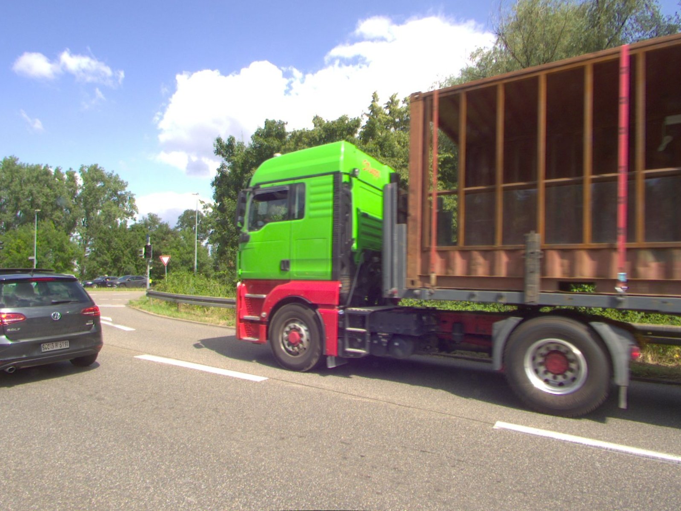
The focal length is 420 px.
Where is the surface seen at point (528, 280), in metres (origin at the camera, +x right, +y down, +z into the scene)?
(2.19, 0.28, 4.97)

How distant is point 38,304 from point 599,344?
669cm

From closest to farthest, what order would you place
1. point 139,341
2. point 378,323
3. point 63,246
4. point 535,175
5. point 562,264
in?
point 562,264 → point 378,323 → point 535,175 → point 139,341 → point 63,246

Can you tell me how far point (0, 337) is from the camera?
492 centimetres

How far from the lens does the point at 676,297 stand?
14.0 feet

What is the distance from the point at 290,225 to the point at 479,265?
9.84 ft

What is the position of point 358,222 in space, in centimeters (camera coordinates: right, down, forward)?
(26, -48, 637)

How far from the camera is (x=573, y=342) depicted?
4.66 metres

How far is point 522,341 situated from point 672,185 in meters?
3.29

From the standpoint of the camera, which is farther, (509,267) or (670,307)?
(509,267)

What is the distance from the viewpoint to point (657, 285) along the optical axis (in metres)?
4.37

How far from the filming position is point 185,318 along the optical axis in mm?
13780

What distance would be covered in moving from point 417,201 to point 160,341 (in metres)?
6.24

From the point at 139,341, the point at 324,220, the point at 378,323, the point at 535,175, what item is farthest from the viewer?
the point at 139,341

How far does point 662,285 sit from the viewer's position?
4.35 meters

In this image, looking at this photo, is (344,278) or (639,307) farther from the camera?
(344,278)

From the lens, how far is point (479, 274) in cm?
525

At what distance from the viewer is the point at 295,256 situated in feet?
21.8

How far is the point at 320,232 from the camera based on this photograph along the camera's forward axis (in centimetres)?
644

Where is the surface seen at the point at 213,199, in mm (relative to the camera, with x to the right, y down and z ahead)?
(-11389, -4870, 37128)

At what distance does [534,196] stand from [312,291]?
4.06m

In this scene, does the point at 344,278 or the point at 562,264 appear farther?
the point at 344,278

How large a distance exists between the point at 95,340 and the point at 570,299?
6219 millimetres
